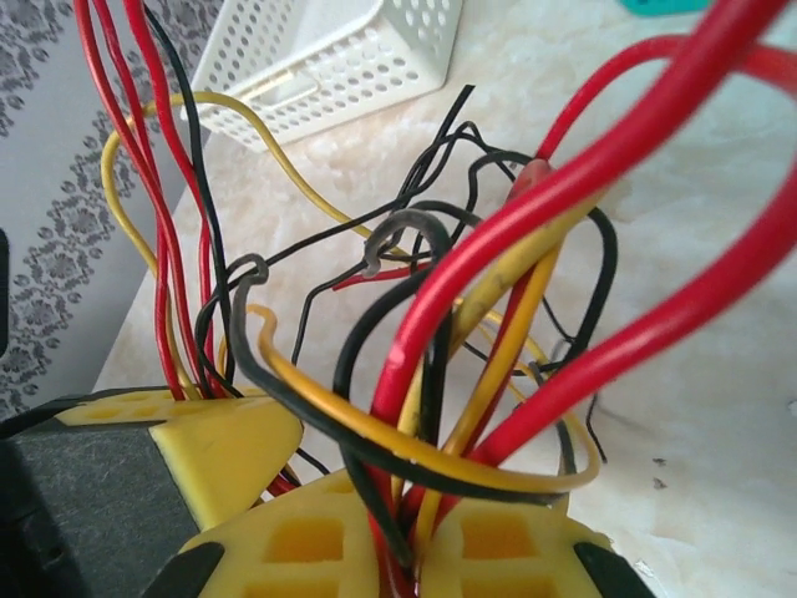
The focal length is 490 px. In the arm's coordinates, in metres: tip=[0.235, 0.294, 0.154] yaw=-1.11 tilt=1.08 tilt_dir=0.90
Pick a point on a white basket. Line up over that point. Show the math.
White basket: at (314, 65)
Spot straight below the gripper: (623, 520)
Gap right in the picture ≈ -0.129 m
Gap up in the picture ≈ 0.298 m
Picture right, in the arm's axes = (cos(yaw), sin(yaw)) = (cos(-1.11), sin(-1.11)) = (0.445, -0.896)
Picture up, in the arm's axes = (-sin(yaw), cos(yaw)) = (0.896, 0.445)
Move = gap right · picture right + gap up · picture up = -0.129 · (0.445, -0.896) + 0.298 · (0.896, 0.445) = (0.210, 0.248) m
Target = tip + move = (0.235, 0.294) + (0.210, 0.248) = (0.445, 0.542) m
Distance to move = √(0.210² + 0.248²) = 0.325 m
Lined up before moving (within 0.02 m)? 0.325 ≥ 0.02, so no
